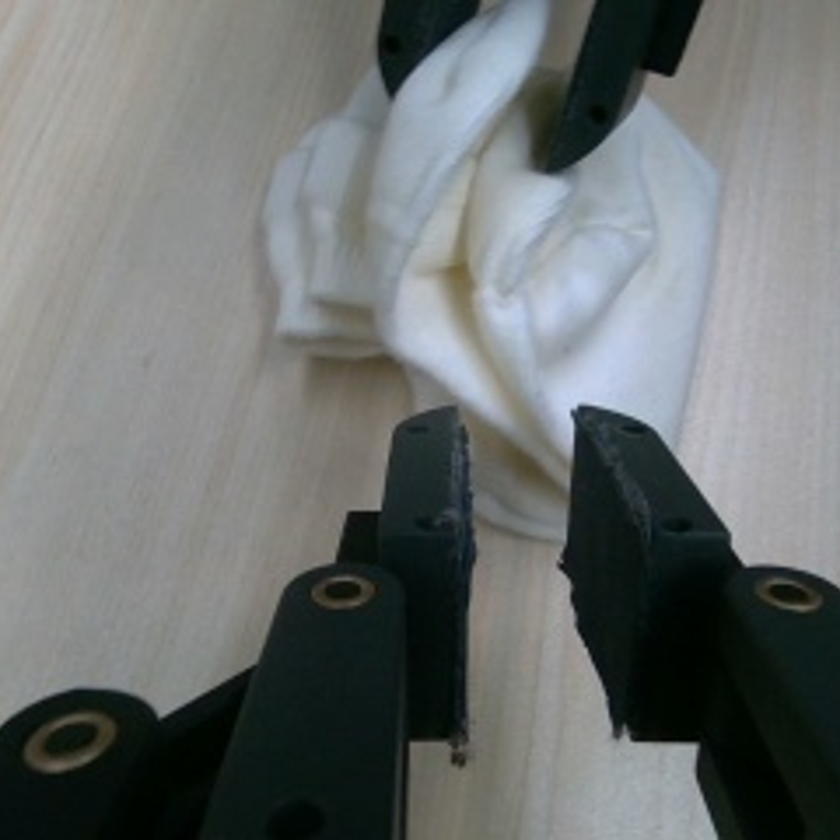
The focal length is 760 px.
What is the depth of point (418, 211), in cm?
9.7
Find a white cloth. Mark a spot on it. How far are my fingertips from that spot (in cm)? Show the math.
Where the fingertips would meet: pixel (516, 470), depth ≈ 11.4 cm
White cloth: pixel (491, 271), depth ≈ 10.0 cm
Ahead = object depth - fingertip depth = 10.0 - 11.4 = -1.4 cm
Right of the fingertips ≈ -0.4 cm
Down from the fingertips ≈ -2.7 cm
Distance = √(ahead² + right² + down²) = √((-1.4)² + (-0.4)² + (-2.7)²) = 3.1 cm
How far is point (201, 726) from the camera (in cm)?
6.2
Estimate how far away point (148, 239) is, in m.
0.162
